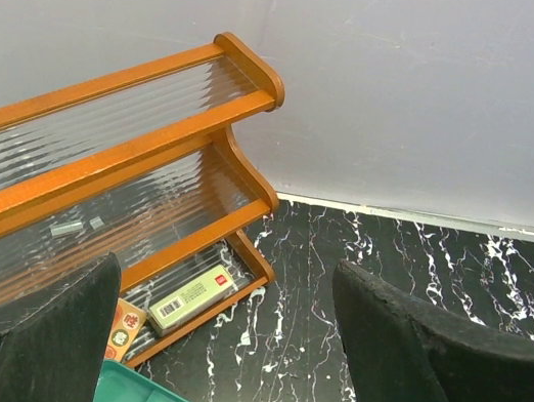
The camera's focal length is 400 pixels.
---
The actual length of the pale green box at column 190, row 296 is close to 11.8 cm.
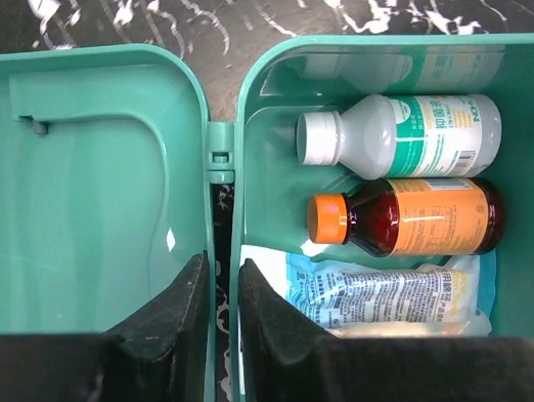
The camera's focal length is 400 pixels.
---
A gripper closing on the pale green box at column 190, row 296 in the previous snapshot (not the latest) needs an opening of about 3.8 cm.
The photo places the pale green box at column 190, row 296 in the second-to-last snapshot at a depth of 51.3 cm.
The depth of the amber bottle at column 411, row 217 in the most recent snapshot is 20.5 cm.
